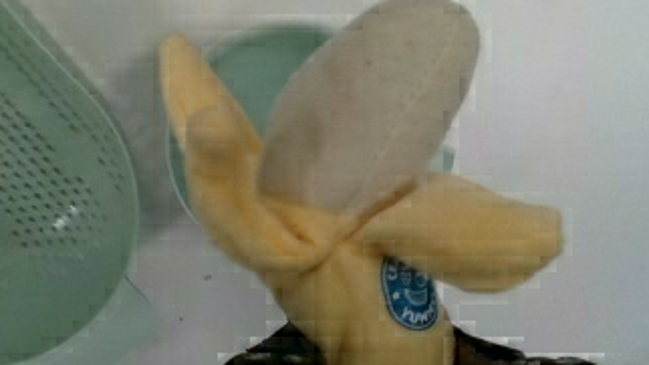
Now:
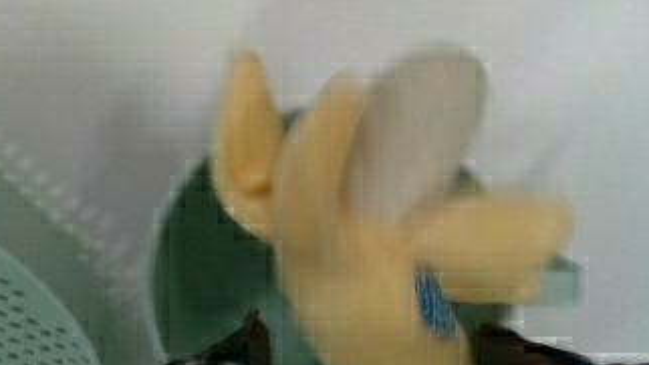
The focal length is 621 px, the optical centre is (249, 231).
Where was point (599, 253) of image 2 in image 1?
hidden
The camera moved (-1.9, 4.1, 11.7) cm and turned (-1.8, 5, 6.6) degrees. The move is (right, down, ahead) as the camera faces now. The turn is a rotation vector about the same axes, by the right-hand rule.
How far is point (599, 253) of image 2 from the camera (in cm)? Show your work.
In image 1: hidden, so can't triangulate
Depth by eye ≈ 27.6 cm
